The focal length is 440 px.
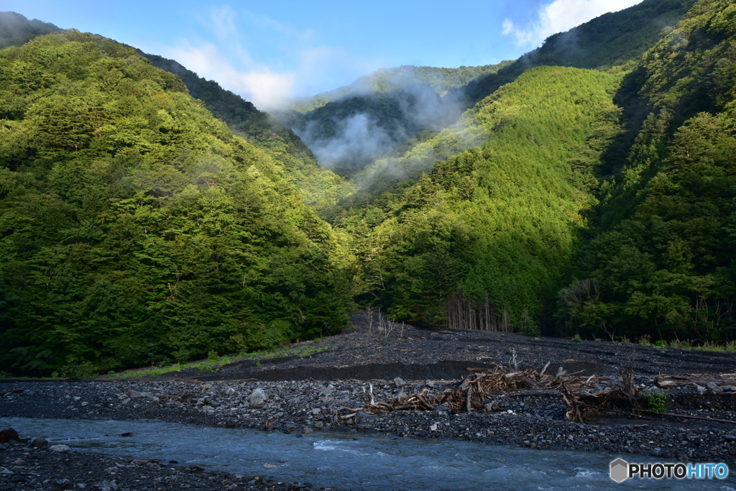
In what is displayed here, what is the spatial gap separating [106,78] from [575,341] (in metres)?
77.1

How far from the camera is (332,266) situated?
4778 cm

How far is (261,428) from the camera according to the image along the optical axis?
13375 mm

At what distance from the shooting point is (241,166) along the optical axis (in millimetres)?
67188

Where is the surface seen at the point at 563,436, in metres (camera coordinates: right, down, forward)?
(4.82, 4.70, 10.77)

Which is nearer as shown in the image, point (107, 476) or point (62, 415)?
point (107, 476)

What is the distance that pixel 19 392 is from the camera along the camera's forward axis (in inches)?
738

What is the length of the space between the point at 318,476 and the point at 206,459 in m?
2.93

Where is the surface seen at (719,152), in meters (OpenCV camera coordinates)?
(37.05, -9.78, 46.22)

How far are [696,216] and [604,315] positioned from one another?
1254 centimetres

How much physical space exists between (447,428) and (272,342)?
23.6 m

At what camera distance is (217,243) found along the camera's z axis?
37438mm

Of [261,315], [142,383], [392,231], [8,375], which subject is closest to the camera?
[142,383]

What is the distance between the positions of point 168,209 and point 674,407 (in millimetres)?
39977

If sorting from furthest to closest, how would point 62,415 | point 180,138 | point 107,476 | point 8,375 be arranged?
point 180,138, point 8,375, point 62,415, point 107,476

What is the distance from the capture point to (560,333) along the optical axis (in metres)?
53.4

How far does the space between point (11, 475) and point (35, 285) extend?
26513mm

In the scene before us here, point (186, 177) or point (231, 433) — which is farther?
point (186, 177)

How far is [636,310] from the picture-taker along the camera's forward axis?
125ft

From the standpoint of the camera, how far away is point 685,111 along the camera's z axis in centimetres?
6638

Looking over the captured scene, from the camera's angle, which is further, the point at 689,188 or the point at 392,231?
the point at 392,231

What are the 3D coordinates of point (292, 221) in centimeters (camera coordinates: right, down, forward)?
(-1063, -343, 6141)

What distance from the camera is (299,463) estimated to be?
9.81 m
